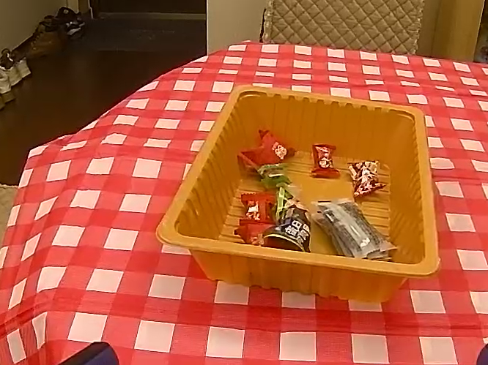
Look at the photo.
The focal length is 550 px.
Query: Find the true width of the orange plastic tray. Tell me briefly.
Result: Just about 21.4 centimeters.
